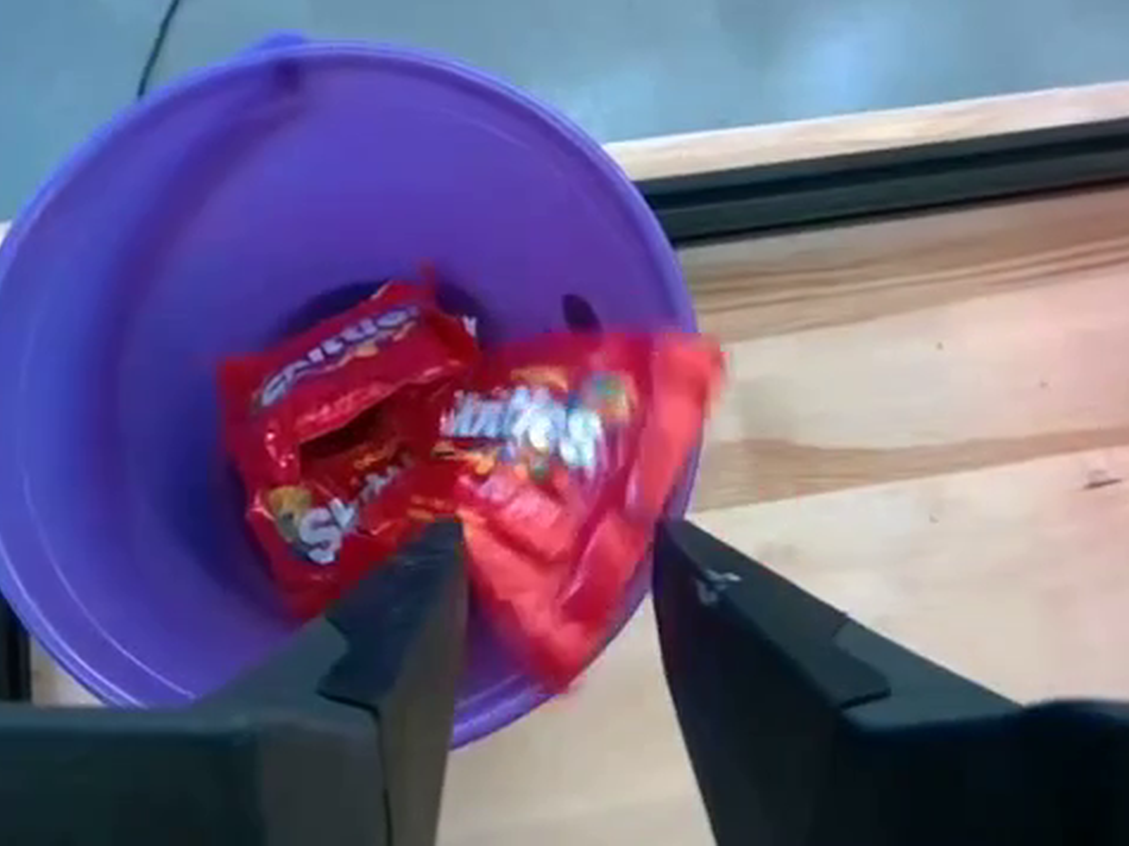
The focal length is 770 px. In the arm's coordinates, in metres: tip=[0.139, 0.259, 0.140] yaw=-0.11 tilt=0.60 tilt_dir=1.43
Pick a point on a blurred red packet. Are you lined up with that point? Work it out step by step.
Blurred red packet: at (569, 500)
Spot straight below the gripper: (549, 573)
Error right in the image ≈ 0.004 m
Error up in the image ≈ 0.015 m
Image right, in the arm's axes = (cos(yaw), sin(yaw)) = (cos(-0.11), sin(-0.11)) = (0.994, -0.110)
Image up, in the arm's axes = (-sin(yaw), cos(yaw)) = (0.110, 0.994)
Move = error right · image right + error up · image up = 0.004 · (0.994, -0.110) + 0.015 · (0.110, 0.994) = (0.006, 0.014) m
Target = tip + move = (0.139, 0.259) + (0.006, 0.014) = (0.145, 0.273) m
Length of the move = √(0.006² + 0.014²) = 0.015 m
Lined up (within 0.02 m)? 0.015 < 0.02, so yes
